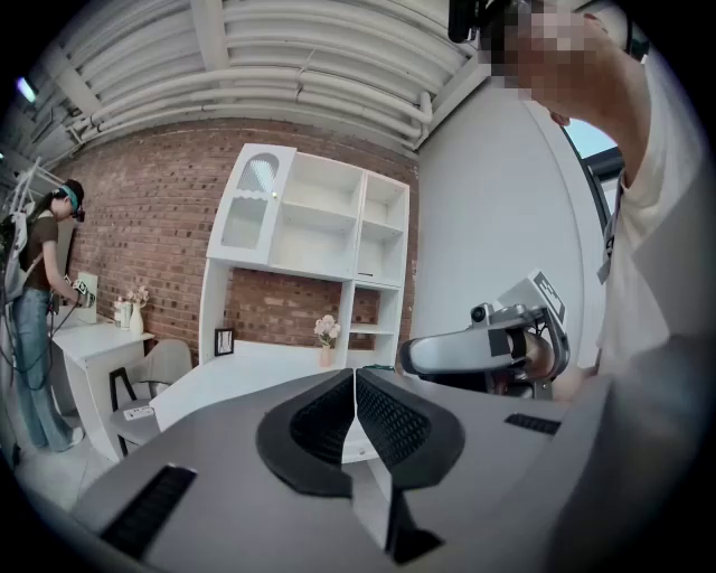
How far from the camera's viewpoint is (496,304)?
157 millimetres

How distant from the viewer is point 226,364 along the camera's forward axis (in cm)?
68.9

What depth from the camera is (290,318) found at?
101.5 centimetres

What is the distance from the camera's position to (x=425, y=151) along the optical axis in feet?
4.287

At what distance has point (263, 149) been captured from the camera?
2.236 ft

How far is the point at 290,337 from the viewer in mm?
1011

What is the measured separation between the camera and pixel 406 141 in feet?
3.801

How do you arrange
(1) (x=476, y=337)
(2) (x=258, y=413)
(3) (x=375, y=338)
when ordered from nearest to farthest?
1. (2) (x=258, y=413)
2. (1) (x=476, y=337)
3. (3) (x=375, y=338)

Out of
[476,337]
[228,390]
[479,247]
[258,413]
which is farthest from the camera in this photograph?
[479,247]

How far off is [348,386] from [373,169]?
1560 mm

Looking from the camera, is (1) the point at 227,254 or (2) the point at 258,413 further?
(1) the point at 227,254

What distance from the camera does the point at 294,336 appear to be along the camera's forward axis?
101.9 cm

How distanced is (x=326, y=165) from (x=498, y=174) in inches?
39.97

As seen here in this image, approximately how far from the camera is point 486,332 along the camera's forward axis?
98mm

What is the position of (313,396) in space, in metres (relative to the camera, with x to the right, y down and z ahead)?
(-0.019, 0.050, 0.068)

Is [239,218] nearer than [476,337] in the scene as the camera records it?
No

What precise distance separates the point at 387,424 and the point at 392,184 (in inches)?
44.67

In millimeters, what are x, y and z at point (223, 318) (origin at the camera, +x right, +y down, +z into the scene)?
(-769, 178, 827)

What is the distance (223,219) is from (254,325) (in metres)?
0.628

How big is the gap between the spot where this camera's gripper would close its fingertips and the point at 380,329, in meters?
0.920

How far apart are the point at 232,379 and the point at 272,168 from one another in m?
1.014

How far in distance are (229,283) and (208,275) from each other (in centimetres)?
29.5

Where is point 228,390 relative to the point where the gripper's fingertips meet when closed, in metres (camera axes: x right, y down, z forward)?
(-0.499, 0.343, 0.393)

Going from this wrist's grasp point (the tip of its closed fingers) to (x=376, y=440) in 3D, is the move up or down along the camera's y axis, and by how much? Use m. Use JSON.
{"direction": "down", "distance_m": 0.034}

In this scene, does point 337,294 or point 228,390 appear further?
point 337,294

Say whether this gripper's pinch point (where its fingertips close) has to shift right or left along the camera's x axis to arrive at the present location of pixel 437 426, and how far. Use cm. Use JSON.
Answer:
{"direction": "right", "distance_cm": 1.9}

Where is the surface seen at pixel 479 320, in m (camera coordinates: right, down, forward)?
(0.137, 0.037, 0.162)
